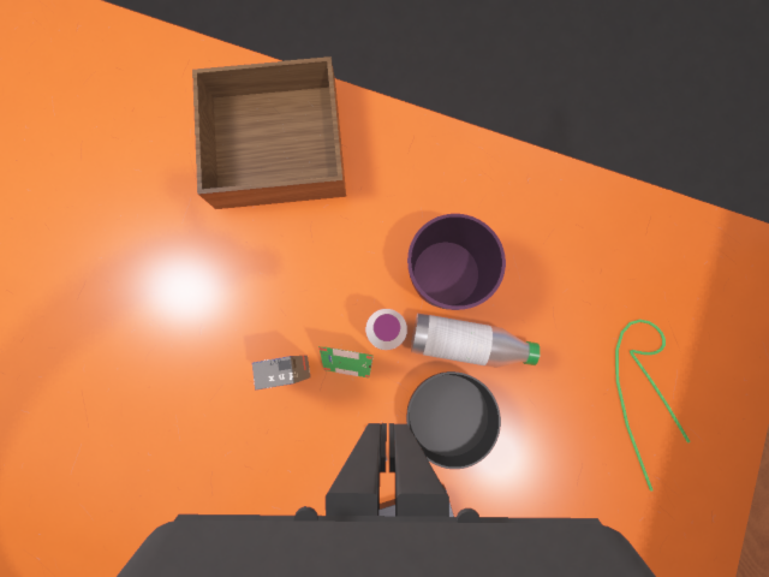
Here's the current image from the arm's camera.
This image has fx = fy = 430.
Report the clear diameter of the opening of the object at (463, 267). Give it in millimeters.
108
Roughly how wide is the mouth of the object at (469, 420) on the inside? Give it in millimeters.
110
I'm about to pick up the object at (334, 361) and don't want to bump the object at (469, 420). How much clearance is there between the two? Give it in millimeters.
60
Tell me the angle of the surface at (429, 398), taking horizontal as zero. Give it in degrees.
0
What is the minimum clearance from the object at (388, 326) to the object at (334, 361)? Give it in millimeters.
11
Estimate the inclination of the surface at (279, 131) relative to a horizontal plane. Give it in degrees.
0
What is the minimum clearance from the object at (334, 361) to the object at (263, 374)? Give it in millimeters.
19
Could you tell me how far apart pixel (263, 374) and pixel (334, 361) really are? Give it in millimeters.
96
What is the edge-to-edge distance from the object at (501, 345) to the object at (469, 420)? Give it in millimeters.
14
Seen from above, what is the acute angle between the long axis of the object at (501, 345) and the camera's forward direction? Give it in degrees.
82
